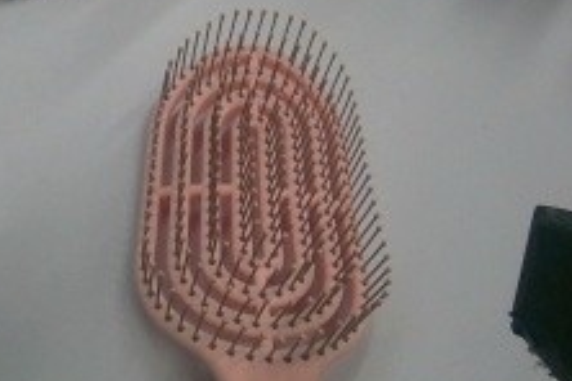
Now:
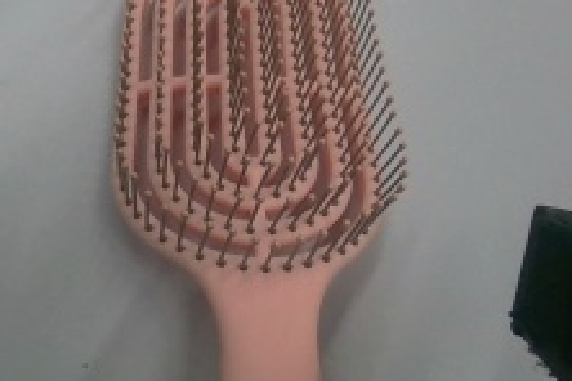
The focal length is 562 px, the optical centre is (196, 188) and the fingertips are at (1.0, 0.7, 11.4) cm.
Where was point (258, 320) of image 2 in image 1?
out of view
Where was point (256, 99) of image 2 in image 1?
[263, 208]
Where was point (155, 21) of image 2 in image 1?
[177, 134]
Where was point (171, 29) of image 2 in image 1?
[190, 142]
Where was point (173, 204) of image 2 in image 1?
[190, 298]
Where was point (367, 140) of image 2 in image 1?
[357, 249]
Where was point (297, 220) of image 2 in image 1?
[297, 317]
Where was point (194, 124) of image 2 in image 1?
[209, 228]
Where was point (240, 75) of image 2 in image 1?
[251, 189]
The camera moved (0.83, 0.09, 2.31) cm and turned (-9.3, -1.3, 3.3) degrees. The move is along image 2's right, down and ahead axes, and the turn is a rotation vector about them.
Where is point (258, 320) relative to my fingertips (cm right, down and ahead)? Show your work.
Same point in image 1: out of view, so can't triangulate
Depth by eye ≈ 11.6 cm
Right of the camera = (x − centre x) × depth ÷ focal length = (258 − 196) × 11.6 ÷ 562 = 1.3 cm
Down from the camera = (y − centre y) × depth ÷ focal length = (320 − 188) × 11.6 ÷ 562 = 2.7 cm
From the fingertips = (right, down, depth) − fingertips = (1.3, 2.7, 11.6) − (1.0, 0.7, 11.4) = (0.3, 2.0, 0.2) cm
Between the fingers? no
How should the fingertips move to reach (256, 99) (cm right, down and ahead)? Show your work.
Same point in image 1: (263, 208)
Lens distortion: small
Corrected for the turn = (263, 208) rotated by (9.3, 1.3, -3.3) degrees = (275, 112)
Shift in x = 275 − 256 = 19 px
Pixels from centre = 275 − 196 = 79 px
Depth = (focal length × move right − pixels from centre × move ahead) ÷ shift = (562 × 0.83 − 79 × 2.31) ÷ 19 = (466.46 − 182.49) ÷ 19 = 283.97 ÷ 19 = 14.9 cm
Right of the camera = (x − centre x) × depth ÷ focal length = (256 − 196) × 14.9 ÷ 562 = 1.6 cm
Down from the camera = (y − centre y) × depth ÷ focal length = (99 − 188) × 14.9 ÷ 562 = -2.4 cm
From the fingertips = (right, down, depth) − fingertips = (1.6, -2.4, 14.9) − (1.0, 0.7, 11.4) = (0.6, -3.1, 3.5) cm
Between the fingers? no
